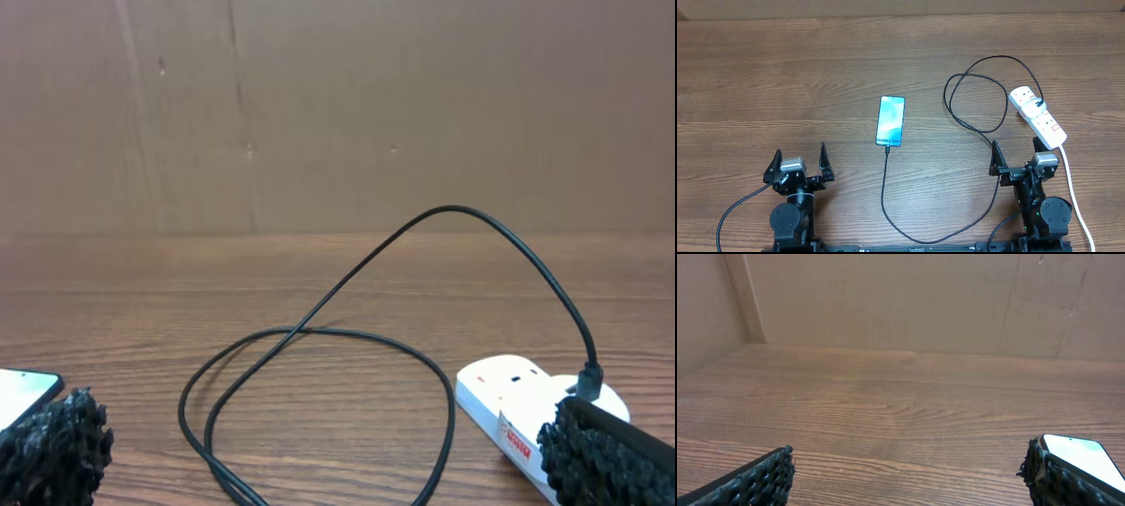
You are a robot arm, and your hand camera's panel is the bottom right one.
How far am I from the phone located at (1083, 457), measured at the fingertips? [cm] Approximately 32.0 centimetres.
